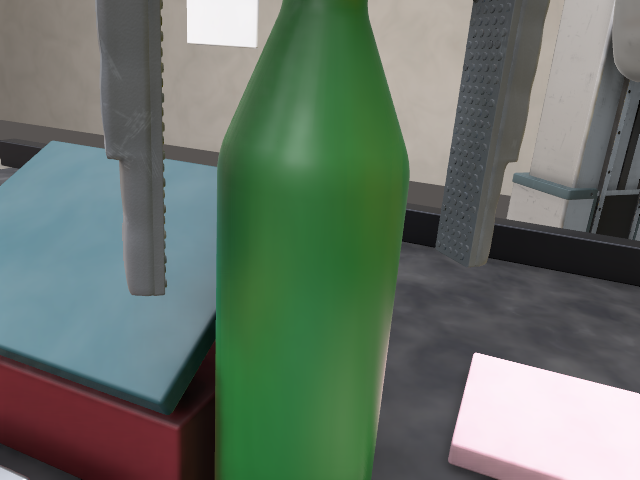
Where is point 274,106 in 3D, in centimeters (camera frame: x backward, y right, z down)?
(-16.2, -1.4, -4.1)

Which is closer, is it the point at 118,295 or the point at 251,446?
the point at 251,446

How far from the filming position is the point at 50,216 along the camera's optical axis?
0.902 feet

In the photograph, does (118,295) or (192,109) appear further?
(192,109)

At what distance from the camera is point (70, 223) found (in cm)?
26.9

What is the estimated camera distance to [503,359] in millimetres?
345

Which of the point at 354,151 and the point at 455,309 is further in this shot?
the point at 455,309

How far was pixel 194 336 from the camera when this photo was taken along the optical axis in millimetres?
210

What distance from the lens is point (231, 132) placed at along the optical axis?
17.5cm

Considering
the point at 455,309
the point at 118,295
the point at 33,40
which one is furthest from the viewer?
the point at 33,40

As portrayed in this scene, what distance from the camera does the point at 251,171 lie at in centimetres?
16.4

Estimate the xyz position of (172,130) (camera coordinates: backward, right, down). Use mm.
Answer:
(-6290, -1774, -1317)

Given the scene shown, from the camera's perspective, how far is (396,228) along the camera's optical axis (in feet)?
0.592

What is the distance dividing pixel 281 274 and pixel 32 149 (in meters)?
0.764

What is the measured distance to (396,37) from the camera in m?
5.025

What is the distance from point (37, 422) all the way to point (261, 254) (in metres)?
0.155

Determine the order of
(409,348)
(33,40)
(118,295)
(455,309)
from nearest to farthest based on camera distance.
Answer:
1. (118,295)
2. (409,348)
3. (455,309)
4. (33,40)

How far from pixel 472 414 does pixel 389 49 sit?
5.207m

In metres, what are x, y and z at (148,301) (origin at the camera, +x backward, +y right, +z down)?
(-0.226, -0.074, 0.027)

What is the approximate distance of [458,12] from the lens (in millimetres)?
4762

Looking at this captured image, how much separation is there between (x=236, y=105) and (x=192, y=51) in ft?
2.600

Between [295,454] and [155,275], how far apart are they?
84 mm

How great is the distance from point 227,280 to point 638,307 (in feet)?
1.437
